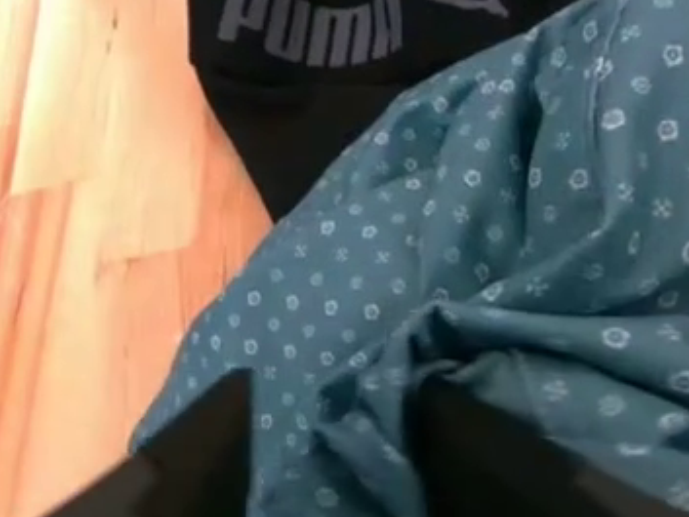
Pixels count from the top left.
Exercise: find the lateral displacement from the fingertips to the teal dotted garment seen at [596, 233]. 1.5 inches to the right
